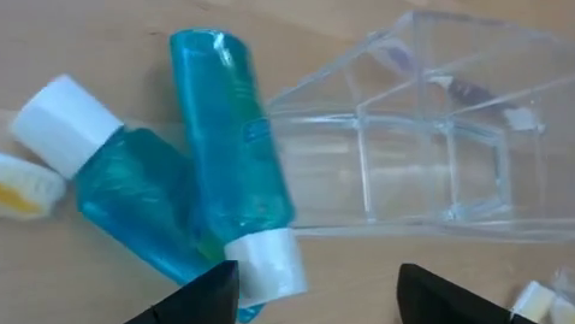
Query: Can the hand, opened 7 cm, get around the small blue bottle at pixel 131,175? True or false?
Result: true
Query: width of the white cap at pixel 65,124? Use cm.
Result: Close to 2.2 cm.
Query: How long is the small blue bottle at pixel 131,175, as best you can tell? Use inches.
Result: It measures roughly 2.7 in.
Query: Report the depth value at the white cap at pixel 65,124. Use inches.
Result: Looks like 4.2 in.
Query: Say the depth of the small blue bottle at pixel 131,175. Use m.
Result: Close to 0.114 m.
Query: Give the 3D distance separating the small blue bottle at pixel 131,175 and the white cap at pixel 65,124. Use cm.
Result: That's roughly 2.2 cm.
